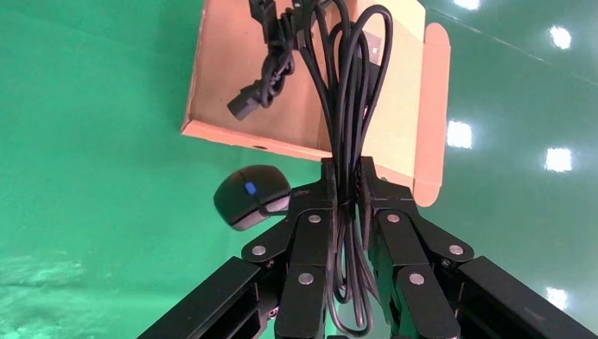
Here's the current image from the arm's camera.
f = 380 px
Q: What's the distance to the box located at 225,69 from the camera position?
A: about 0.435 m
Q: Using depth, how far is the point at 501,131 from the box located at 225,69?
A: about 0.521 m
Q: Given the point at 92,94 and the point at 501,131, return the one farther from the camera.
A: the point at 501,131
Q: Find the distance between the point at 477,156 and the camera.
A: about 0.640 m
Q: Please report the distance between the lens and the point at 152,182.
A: about 0.395 m
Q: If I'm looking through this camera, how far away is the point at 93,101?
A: about 0.380 m
